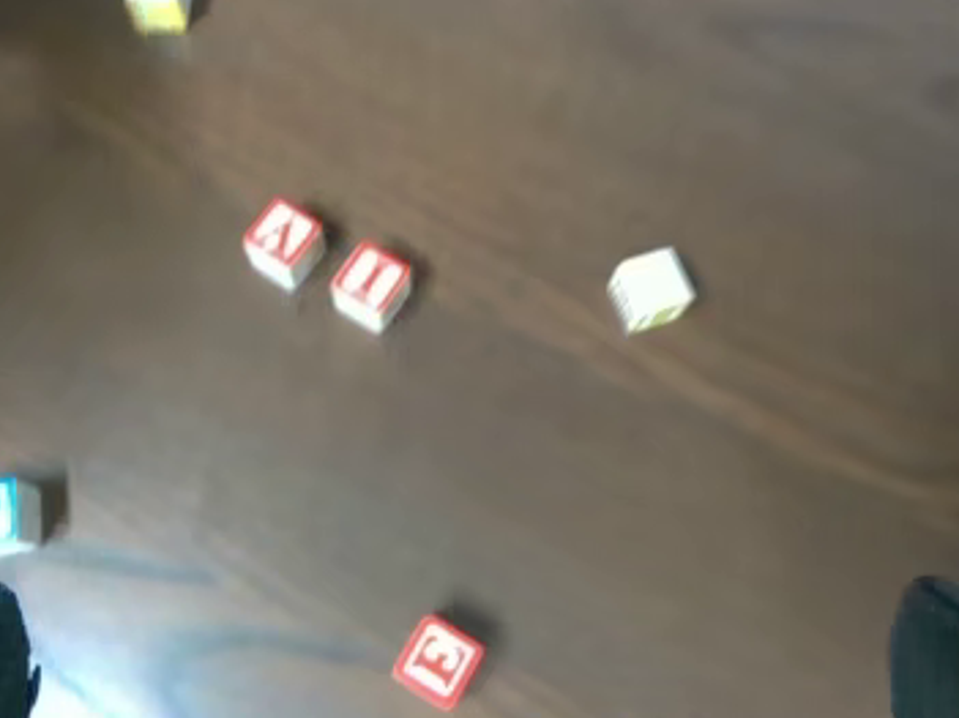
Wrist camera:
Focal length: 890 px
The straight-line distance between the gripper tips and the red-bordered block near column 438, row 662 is 31.6 cm.
